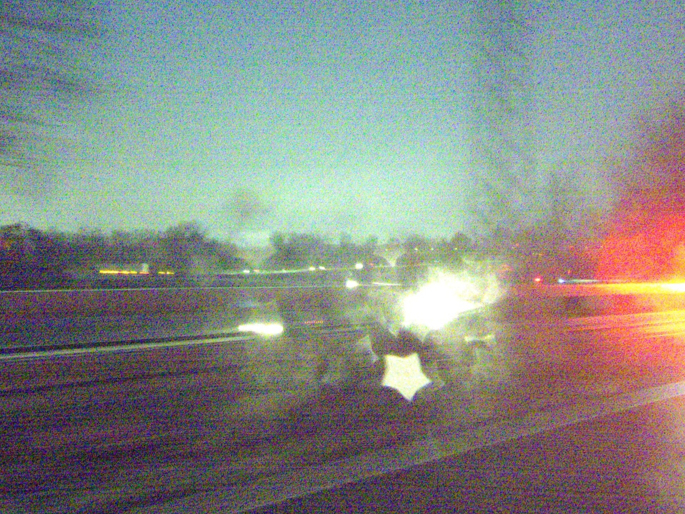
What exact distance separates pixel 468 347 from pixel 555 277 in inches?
82.0

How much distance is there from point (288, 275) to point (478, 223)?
17.0 metres

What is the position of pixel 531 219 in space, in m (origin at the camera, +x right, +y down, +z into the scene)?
(7.49, -1.45, 19.64)

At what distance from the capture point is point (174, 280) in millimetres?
3621

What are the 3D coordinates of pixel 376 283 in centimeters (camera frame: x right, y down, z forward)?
(34, 26, 491)

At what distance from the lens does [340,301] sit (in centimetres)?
453

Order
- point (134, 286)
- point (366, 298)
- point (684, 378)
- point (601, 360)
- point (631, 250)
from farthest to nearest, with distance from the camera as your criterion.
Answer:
point (631, 250) → point (601, 360) → point (684, 378) → point (366, 298) → point (134, 286)

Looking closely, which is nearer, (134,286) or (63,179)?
(134,286)

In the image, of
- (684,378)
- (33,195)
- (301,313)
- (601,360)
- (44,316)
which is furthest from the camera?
(33,195)

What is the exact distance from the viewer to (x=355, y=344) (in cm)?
1602

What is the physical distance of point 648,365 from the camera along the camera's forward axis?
22.4ft

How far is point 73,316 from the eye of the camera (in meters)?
3.18

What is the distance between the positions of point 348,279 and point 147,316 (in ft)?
6.17

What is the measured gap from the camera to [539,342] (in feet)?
20.0

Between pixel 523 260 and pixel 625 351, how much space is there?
12.6 meters

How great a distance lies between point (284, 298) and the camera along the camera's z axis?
4213 millimetres

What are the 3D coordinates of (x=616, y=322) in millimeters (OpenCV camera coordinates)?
(3863, 888, 7104)

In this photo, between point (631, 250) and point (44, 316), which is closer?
point (44, 316)

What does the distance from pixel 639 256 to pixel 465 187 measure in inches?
846

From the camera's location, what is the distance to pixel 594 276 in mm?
7187

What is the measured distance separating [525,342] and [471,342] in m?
0.93

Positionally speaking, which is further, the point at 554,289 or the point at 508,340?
the point at 554,289

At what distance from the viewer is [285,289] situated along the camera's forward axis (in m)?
4.21
